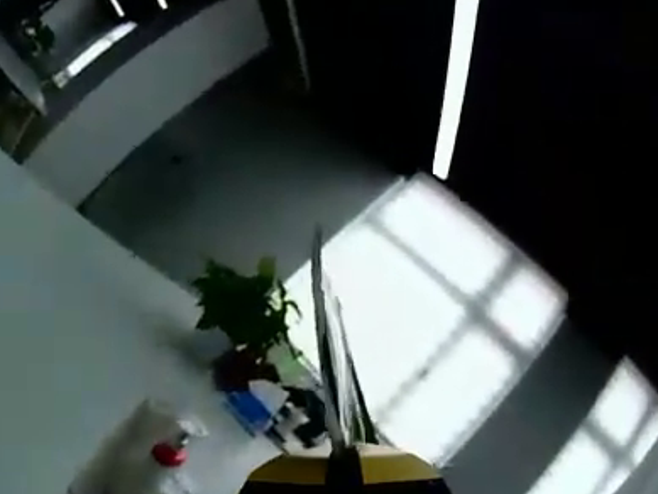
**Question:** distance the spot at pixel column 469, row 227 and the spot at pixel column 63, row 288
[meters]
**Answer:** Somewhere around 2.72m.

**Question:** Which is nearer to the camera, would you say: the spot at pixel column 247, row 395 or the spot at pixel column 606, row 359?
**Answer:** Looks like the spot at pixel column 247, row 395.

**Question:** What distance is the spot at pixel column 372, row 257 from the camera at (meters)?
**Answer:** Estimated at 2.68m.

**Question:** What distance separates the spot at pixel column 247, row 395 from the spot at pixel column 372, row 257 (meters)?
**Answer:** Around 1.90m, point to point.

